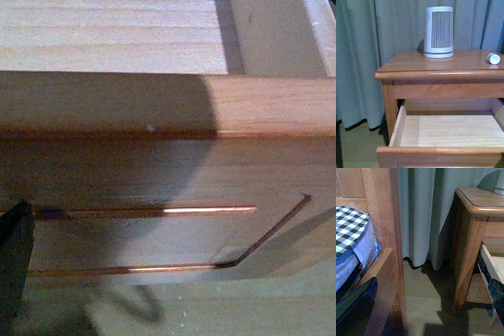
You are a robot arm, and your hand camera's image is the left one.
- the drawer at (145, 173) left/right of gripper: Left.
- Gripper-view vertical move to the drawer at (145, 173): Up.
